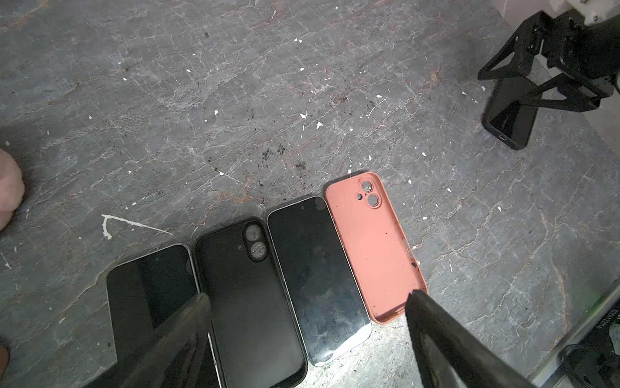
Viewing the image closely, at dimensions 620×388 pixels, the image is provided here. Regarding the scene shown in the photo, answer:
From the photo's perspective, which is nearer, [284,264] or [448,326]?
[448,326]

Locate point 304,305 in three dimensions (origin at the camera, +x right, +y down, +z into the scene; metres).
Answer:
(-0.005, 0.115, 0.223)

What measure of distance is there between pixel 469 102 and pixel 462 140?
0.261ft

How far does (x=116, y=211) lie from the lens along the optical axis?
220 millimetres

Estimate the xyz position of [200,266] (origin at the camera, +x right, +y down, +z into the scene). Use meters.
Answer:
(-0.109, 0.076, 0.217)

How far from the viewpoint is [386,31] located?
0.382 metres

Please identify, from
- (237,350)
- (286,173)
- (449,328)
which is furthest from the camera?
(286,173)

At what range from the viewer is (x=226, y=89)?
28.8cm

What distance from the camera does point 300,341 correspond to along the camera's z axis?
211mm

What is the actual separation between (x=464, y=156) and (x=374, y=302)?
24.3cm

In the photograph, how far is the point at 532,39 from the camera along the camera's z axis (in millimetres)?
276

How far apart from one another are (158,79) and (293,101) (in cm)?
17.2

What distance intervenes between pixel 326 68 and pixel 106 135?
0.960 ft

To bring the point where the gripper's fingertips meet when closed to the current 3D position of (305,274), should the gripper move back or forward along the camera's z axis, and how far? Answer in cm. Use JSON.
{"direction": "forward", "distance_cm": 13.7}

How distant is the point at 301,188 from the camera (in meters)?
0.264

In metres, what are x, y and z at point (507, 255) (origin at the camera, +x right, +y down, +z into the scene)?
(0.261, 0.086, 0.285)

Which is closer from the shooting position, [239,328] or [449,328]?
[449,328]

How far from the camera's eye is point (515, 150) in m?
0.348

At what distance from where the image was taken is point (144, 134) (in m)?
0.250

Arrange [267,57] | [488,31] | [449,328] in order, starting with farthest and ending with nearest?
[488,31], [267,57], [449,328]

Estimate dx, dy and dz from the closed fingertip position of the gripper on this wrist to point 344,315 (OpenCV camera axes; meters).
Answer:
(0.036, 0.077, 0.132)

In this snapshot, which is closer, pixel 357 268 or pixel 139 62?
pixel 357 268

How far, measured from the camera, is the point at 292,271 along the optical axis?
0.231 metres

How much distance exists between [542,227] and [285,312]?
1.221 feet

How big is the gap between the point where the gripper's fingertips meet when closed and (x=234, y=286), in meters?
0.149

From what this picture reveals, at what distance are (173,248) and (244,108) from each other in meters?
0.175

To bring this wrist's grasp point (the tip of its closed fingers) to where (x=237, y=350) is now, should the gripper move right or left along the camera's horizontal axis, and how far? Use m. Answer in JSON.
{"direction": "left", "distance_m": 0.067}
